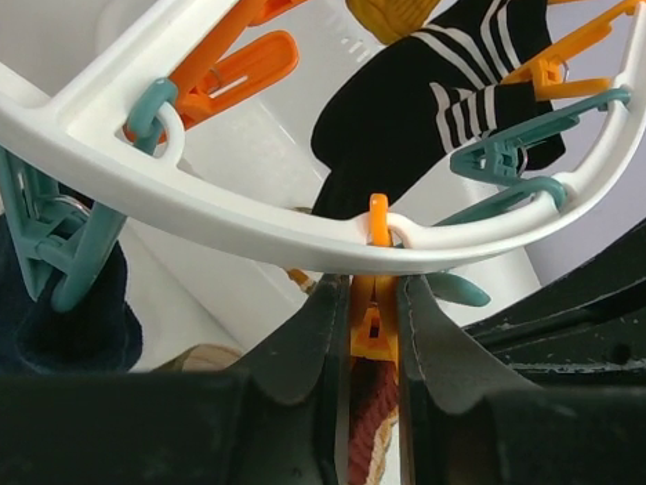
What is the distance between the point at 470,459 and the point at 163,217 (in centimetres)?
7.8

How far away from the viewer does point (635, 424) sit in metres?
0.031

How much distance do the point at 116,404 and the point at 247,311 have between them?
1.409 ft

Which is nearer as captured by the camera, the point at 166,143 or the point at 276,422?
the point at 276,422

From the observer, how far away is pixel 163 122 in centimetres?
10.6

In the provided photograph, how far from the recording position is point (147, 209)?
10.5 cm

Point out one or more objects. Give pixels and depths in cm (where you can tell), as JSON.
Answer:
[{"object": "navy sock", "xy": [4, 306]}, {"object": "orange clip", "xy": [374, 322], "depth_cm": 13.3}]

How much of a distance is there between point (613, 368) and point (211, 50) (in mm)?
162

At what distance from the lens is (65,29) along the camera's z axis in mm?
503

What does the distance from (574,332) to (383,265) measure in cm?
10.5

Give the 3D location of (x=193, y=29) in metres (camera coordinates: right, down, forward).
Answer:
(-0.027, -0.045, 0.113)

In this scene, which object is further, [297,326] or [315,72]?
[315,72]

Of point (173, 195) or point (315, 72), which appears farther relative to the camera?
point (315, 72)

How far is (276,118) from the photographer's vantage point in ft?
2.014

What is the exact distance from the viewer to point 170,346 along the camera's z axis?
453 mm

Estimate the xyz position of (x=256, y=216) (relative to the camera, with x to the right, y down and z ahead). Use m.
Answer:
(-0.013, -0.005, 0.107)

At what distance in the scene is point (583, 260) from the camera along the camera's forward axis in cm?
80.9

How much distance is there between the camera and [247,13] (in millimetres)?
122
